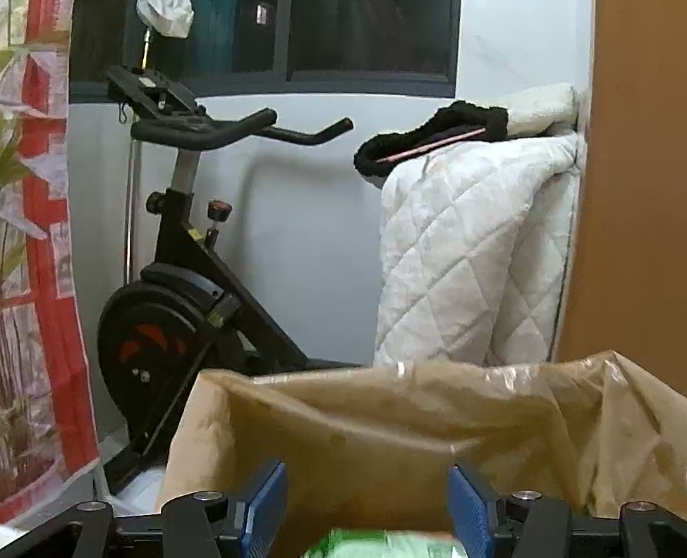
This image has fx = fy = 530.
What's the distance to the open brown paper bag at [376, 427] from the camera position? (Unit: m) around 0.340 metres
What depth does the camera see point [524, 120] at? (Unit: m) around 0.806 metres
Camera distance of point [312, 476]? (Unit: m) around 0.333 metres
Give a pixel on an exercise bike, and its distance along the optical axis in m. [193, 308], 1.150 metres
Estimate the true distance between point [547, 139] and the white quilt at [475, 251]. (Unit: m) around 0.243 metres
